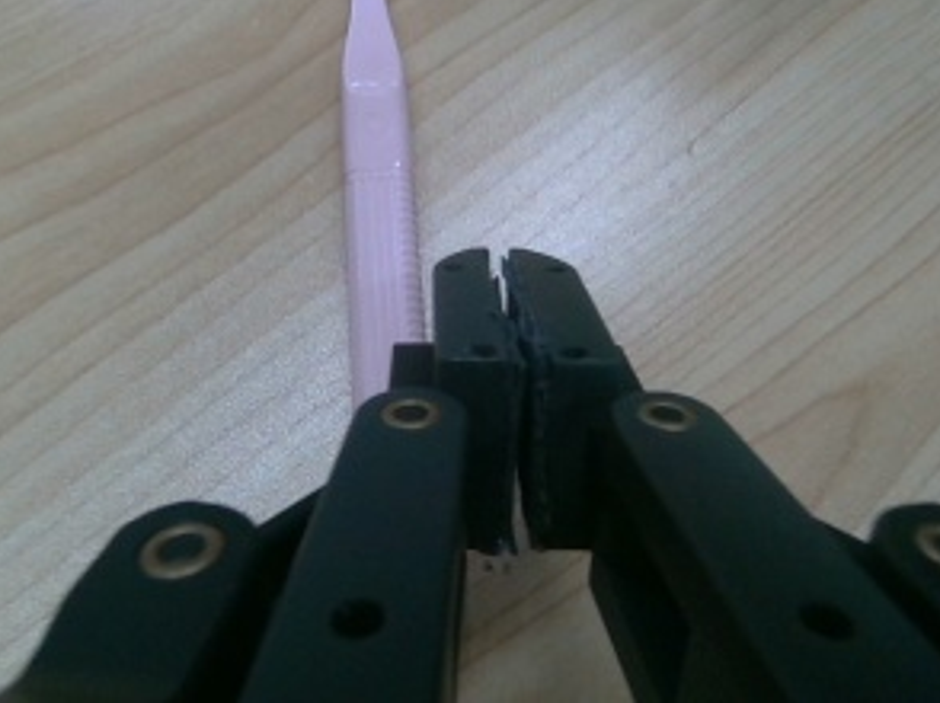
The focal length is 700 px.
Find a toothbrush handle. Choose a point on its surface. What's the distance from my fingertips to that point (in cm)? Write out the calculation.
Where the fingertips would meet: at (516, 332), depth ≈ 11.2 cm
Toothbrush handle: at (375, 142), depth ≈ 13.5 cm
Forward = object depth - fingertip depth = 13.5 - 11.2 = 2.3 cm
Right of the fingertips ≈ -2.5 cm
Down from the fingertips ≈ -3.7 cm
Distance = √(forward² + right² + down²) = √(2.3² + (-2.5)² + (-3.7)²) = 5.0 cm
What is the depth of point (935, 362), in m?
0.127
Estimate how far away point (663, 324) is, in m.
0.127
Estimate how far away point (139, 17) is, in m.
0.144
